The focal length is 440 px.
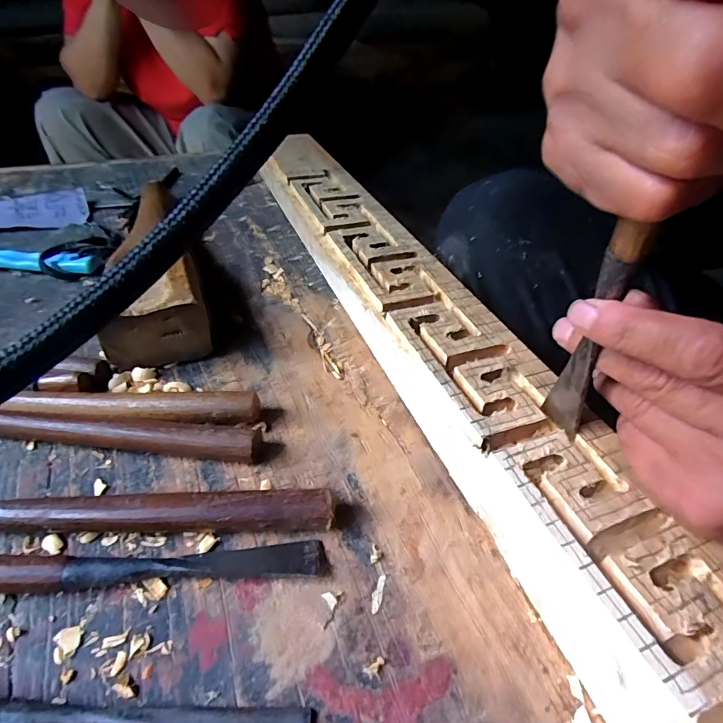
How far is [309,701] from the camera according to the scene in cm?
16.8

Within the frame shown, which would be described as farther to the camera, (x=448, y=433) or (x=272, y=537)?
(x=448, y=433)

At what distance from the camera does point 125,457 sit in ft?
0.801

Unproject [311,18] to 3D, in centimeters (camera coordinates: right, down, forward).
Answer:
(-25.1, -173.2, 225.0)

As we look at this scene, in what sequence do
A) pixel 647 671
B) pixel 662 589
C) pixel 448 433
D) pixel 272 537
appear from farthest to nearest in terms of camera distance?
pixel 448 433 > pixel 272 537 > pixel 662 589 > pixel 647 671

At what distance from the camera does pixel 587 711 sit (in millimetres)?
167

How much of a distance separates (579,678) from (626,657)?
0.084 feet

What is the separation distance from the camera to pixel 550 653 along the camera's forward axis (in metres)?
0.181

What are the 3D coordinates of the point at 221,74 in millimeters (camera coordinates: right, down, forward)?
(-268, -549, 851)

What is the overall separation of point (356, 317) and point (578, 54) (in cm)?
21.6

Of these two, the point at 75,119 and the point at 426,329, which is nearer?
the point at 426,329

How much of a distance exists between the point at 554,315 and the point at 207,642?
287 millimetres

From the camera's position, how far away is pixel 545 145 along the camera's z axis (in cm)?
16.2

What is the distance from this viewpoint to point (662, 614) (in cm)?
16.6

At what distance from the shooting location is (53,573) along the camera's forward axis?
0.187 metres

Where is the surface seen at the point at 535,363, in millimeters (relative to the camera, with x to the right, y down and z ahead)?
(105, 1, 269)

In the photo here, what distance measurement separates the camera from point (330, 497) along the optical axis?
20.9 cm

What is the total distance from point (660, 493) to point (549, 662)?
82mm

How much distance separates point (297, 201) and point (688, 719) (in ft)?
1.442

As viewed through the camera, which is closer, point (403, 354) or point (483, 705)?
point (483, 705)

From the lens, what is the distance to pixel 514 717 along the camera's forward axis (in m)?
0.165

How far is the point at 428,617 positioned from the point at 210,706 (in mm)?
90

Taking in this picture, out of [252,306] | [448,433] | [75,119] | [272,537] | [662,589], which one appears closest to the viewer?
[662,589]
